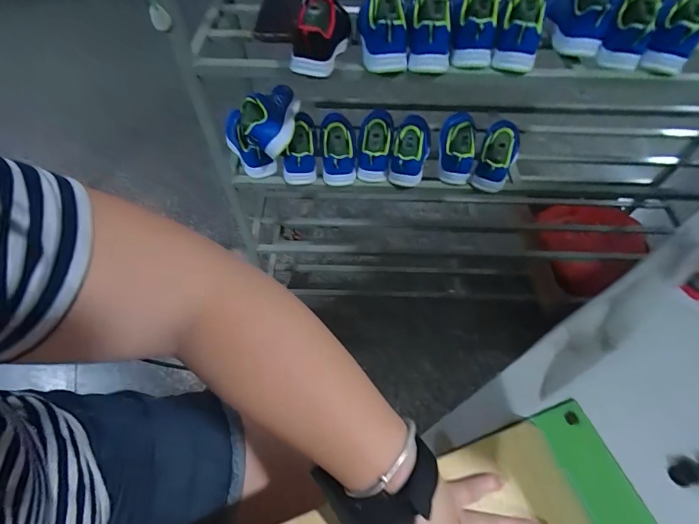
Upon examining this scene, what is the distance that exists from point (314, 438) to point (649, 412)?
0.219 meters

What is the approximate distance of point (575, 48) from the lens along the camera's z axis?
21.74 inches

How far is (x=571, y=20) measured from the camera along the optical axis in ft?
1.877

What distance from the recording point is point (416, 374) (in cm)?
113.3

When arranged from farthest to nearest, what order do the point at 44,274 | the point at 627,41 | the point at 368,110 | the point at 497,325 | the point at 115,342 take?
the point at 497,325
the point at 368,110
the point at 627,41
the point at 115,342
the point at 44,274

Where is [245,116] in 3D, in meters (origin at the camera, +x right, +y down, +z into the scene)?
(-0.188, -0.263, 0.665)

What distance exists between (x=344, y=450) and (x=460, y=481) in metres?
0.159

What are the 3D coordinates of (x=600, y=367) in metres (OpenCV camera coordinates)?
(0.180, 0.076, 0.263)

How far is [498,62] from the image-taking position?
0.529m

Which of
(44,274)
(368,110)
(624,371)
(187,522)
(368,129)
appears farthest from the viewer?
(368,110)

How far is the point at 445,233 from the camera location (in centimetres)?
133.0

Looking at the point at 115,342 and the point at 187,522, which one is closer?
the point at 115,342

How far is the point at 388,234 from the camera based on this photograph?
1.400m

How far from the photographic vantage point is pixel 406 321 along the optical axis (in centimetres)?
115.6

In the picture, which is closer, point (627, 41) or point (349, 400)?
point (349, 400)

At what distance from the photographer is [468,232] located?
1301 millimetres

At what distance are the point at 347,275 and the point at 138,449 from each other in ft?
2.934

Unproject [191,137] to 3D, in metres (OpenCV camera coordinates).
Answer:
(-0.296, -0.234, 0.689)

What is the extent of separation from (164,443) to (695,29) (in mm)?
837

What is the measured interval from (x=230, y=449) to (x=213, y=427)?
3.2 cm

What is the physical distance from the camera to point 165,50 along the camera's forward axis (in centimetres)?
53.5

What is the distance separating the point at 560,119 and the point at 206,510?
3.307ft

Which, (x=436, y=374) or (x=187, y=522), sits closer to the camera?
(x=187, y=522)
